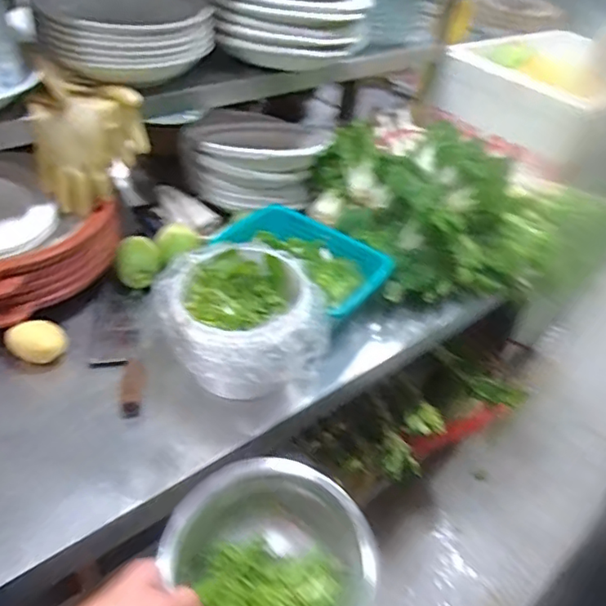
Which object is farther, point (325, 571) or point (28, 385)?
point (28, 385)

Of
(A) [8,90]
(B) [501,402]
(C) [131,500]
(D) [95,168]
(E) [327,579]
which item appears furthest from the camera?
(B) [501,402]

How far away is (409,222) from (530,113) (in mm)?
758

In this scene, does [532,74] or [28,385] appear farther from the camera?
[532,74]

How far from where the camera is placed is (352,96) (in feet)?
5.981

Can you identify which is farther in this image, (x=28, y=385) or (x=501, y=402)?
(x=501, y=402)

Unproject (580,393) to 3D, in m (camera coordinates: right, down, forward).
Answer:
(1.250, 0.407, 2.561)

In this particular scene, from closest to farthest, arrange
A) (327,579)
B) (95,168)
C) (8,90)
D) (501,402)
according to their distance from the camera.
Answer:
(327,579), (8,90), (95,168), (501,402)

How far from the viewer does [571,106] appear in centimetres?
159.6

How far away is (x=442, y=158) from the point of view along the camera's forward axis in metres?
1.311

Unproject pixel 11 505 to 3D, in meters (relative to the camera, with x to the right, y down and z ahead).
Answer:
(-0.374, 0.260, 0.730)

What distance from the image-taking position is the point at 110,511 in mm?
735

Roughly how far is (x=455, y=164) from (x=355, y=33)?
34.8 cm

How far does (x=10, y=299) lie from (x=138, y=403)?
0.261m

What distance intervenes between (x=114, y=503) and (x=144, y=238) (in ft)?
1.700

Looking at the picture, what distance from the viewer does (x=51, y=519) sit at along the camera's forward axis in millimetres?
718

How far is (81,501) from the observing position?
740mm

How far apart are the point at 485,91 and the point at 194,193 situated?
2.926ft

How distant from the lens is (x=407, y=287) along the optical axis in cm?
109.4

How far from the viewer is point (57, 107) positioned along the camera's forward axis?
92.4 centimetres

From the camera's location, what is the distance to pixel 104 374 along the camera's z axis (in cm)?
90.2

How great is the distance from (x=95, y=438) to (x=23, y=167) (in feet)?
1.706

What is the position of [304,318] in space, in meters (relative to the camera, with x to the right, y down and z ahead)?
(0.002, 0.023, 0.835)
